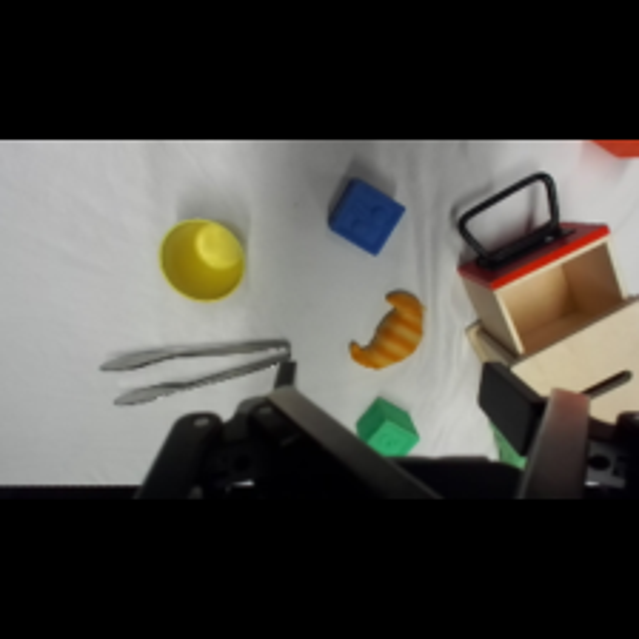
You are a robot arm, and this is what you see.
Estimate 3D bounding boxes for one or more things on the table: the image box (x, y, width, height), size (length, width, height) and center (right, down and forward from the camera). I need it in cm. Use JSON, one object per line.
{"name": "red object", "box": [459, 223, 151, 68], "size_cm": [12.0, 1.8, 8.9], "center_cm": [21.8, -7.6, 37.7]}
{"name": "yellow cup", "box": [160, 220, 85, 82], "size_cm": [8.1, 6.9, 6.9], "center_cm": [-12.3, -6.7, 37.6]}
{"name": "toy croissant", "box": [351, 294, 74, 74], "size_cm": [10.7, 6.4, 2.7], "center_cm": [9.2, 1.9, 44.1]}

